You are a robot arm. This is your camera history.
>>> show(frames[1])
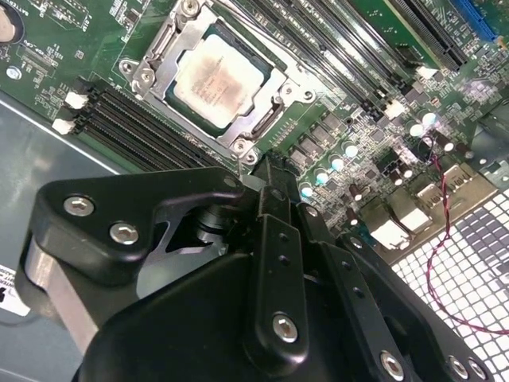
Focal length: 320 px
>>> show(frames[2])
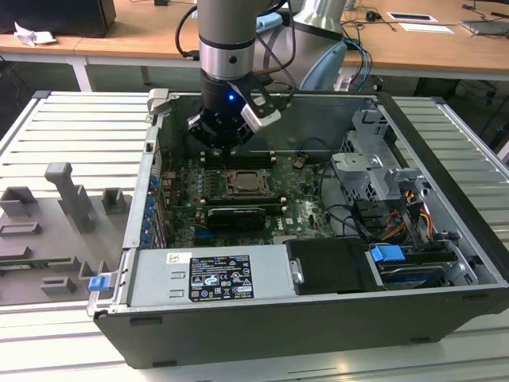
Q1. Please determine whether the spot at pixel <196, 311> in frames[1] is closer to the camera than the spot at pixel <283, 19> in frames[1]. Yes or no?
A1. Yes

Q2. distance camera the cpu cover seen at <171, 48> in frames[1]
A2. Approx. 6.8 inches

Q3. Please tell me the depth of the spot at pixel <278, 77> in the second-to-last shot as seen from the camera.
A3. Approx. 7.1 inches

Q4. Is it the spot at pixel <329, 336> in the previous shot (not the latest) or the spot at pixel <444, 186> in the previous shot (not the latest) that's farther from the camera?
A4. The spot at pixel <444, 186> in the previous shot (not the latest)

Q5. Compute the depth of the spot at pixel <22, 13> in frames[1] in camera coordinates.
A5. Approx. 6.8 inches

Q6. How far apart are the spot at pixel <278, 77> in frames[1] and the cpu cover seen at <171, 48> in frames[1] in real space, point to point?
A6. Approx. 2.4 inches

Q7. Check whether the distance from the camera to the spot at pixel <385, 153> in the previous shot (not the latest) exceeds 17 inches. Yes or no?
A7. No

